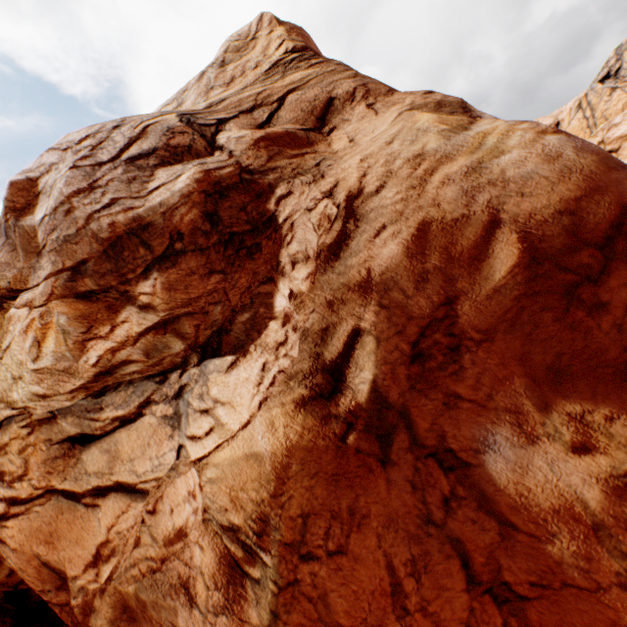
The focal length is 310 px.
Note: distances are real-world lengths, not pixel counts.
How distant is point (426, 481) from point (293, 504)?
8.60 ft

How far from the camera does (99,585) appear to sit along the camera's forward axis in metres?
7.13

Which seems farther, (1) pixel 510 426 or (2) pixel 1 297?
(2) pixel 1 297

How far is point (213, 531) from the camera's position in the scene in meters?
6.11

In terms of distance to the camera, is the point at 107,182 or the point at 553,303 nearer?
the point at 553,303

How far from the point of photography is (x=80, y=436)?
321 inches

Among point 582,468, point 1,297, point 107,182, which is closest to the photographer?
point 582,468

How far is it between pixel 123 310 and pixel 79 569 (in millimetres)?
6416

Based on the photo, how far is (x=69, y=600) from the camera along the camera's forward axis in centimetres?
782

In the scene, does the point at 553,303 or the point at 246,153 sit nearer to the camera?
the point at 553,303

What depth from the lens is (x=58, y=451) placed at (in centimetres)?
817

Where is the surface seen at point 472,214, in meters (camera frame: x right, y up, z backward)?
(3.23, 2.02, -6.36)

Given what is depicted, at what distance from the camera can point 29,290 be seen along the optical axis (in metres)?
10.5

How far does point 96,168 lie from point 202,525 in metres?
11.0

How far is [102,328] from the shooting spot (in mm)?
9273

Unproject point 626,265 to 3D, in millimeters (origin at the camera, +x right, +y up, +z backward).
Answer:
(5718, 868, -5727)

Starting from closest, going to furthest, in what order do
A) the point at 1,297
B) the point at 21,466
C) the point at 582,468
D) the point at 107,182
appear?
the point at 582,468
the point at 21,466
the point at 107,182
the point at 1,297

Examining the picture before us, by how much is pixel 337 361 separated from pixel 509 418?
3564mm

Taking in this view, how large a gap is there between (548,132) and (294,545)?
391 inches

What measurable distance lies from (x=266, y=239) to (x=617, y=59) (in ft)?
269

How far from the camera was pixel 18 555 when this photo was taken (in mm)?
8055

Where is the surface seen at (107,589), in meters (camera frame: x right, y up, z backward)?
(-4.62, -6.18, -7.03)

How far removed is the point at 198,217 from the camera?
8.55m
